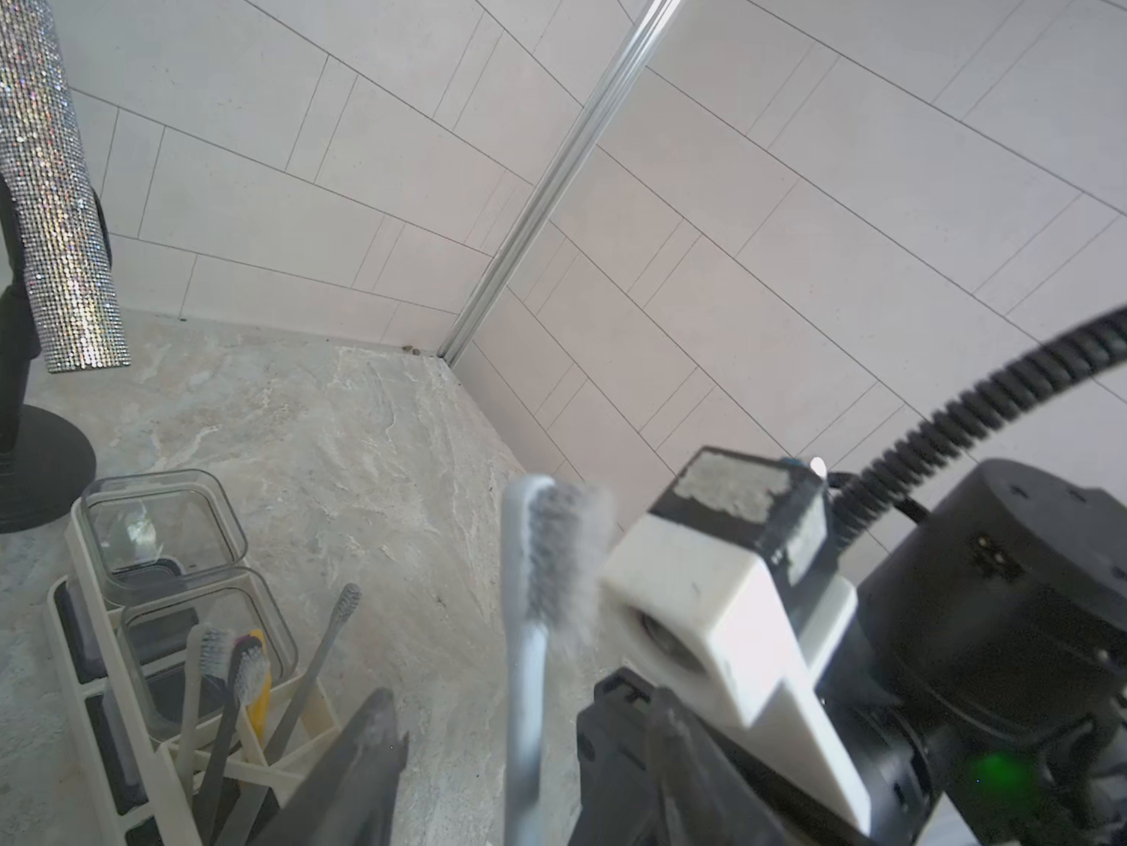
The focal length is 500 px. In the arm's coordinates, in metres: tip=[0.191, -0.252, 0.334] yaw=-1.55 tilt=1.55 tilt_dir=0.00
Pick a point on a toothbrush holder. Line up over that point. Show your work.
Toothbrush holder: at (85, 568)
Going straight down, the gripper lands: below the image
Offset right in the image ~ -0.138 m
Offset up in the image ~ 0.149 m
Image right, in the arm's axes = (cos(yaw), sin(yaw)) = (cos(-1.55), sin(-1.55)) = (0.021, -1.000)
Image up, in the arm's axes = (-sin(yaw), cos(yaw)) = (1.000, 0.021)
Move = offset right * image right + offset up * image up = -0.138 * (0.021, -1.000) + 0.149 * (1.000, 0.021) = (0.146, 0.141) m
Target = tip + move = (0.191, -0.252) + (0.146, 0.141) = (0.337, -0.111) m
Length of the move = sqrt(0.146**2 + 0.141**2) = 0.203 m
Lined up to begin with (within 0.02 m)? 0.203 >= 0.02, so no
